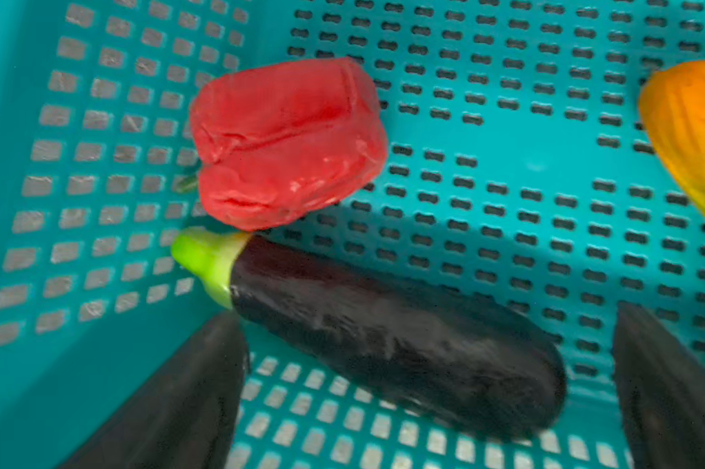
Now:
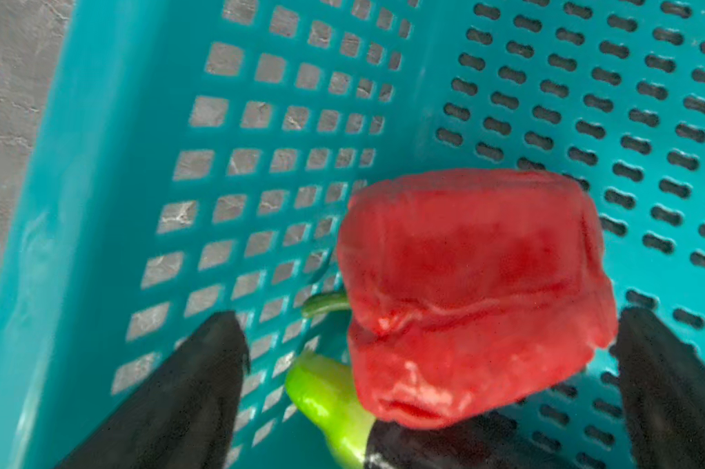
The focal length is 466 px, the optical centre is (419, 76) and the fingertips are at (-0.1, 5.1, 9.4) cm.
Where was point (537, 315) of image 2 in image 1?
[320, 134]
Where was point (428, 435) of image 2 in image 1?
[261, 249]
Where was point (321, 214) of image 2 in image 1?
[180, 145]
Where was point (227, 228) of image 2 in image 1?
[97, 134]
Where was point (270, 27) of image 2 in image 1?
out of view
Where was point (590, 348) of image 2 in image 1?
[362, 155]
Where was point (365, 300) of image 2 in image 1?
[203, 138]
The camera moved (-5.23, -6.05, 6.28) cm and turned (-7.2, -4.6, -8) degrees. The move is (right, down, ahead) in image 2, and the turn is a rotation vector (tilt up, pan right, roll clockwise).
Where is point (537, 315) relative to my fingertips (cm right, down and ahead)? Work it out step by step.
In image 1: (320, 134)
Lens distortion: small
Without the rotation = (320, 134) rotated by (7.2, 4.6, 8) degrees = (356, 63)
Parallax in y = 63 - 315 = -252 px
Pixels from centre = 63 - 76 = -13 px
Depth = (focal length × move down - pixels from centre × move ahead) / parallax = (466 × (-6.05) - (-13) × 6.28) / (-252) = (-2819.3 - (-81.64)) / (-252) = -2737.66 / (-252) = 10.9 cm
Right of the camera ≈ 2.8 cm
Down from the camera ≈ 5.2 cm
From the fingertips = (right, down, depth) - fingertips = (2.8, 5.2, 10.9) - (-0.1, 5.1, 9.4) = (2.9, 0.1, 1.5) cm
Between the fingers? maybe
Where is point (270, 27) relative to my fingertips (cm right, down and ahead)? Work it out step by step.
In image 1: out of view, so can't triangulate
Depth by eye ≈ 11.3 cm
Right of the camera = (x - centre x) × depth / focal length = (270 - 419) × 11.3 / 466 = -3.6 cm
Down from the camera = (y - centre y) × depth / focal length = (27 - 76) × 11.3 / 466 = -1.2 cm
From the fingertips = (right, down, depth) - fingertips = (-3.6, -1.2, 11.3) - (-0.1, 5.1, 9.4) = (-3.5, -6.3, 1.9) cm
Between the fingers? no
